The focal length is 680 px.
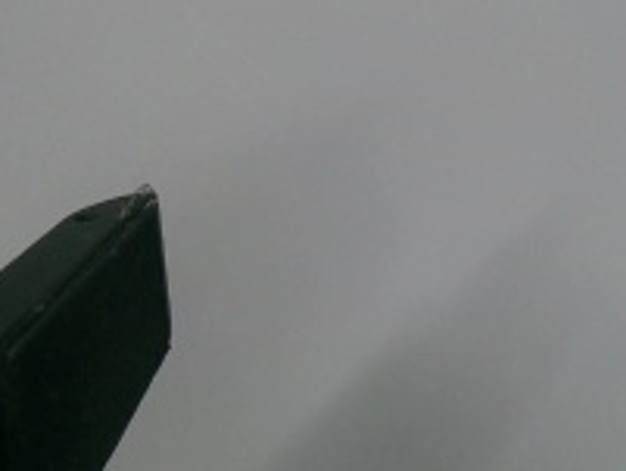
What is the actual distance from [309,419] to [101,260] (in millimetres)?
81

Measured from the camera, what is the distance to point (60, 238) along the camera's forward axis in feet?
0.281

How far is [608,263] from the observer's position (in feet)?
0.514

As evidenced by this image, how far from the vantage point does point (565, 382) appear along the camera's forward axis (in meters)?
0.144

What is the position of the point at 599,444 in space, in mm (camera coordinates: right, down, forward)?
(59, 43, 136)

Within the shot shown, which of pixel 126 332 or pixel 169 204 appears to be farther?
pixel 169 204

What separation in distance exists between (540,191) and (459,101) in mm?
38

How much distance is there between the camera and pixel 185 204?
0.186 m

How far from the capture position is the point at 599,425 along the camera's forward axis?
138 mm

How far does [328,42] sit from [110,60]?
7.1cm

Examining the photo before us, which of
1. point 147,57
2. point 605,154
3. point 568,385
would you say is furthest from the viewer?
point 147,57

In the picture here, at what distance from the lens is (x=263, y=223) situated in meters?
0.179

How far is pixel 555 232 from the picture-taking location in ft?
0.536

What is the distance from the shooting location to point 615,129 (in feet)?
0.581

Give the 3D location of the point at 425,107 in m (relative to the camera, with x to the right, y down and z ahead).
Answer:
(0.033, -0.037, 0.191)

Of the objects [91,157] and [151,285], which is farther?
[91,157]

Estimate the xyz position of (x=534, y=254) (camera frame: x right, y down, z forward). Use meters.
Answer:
(0.054, 0.005, 0.161)

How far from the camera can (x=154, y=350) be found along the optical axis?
0.096 meters

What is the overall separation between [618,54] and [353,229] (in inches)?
3.84

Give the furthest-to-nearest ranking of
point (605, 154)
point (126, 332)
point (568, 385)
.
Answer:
point (605, 154) → point (568, 385) → point (126, 332)

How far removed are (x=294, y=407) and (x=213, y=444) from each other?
0.019m

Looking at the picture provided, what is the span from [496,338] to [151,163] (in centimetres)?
10.7

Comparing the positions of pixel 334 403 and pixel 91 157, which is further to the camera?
pixel 91 157
